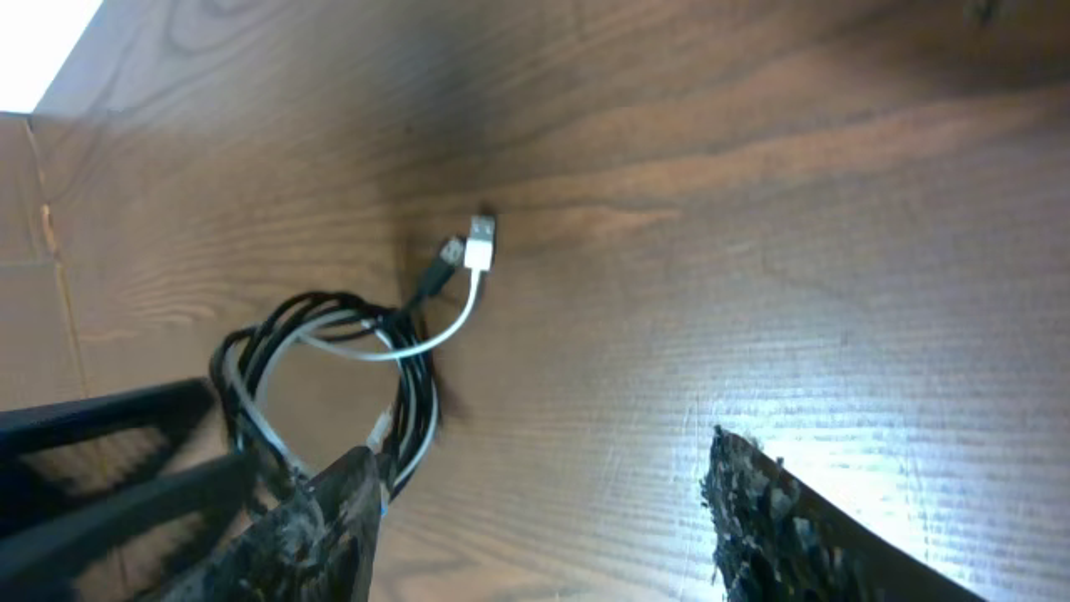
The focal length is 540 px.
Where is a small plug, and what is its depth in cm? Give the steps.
Location: (480, 234)
Edges: (477, 270), (483, 215)
Size in pixels = sqrt((483 - 477)^2 + (270 - 215)^2) = 55 px
Physical size ≈ 2.9 cm
Depth = focal length * physical size / size in pixels = 540 * 2.9 / 55 = 28.5 cm
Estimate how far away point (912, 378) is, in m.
0.18
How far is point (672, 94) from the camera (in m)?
0.22
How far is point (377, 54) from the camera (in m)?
0.32
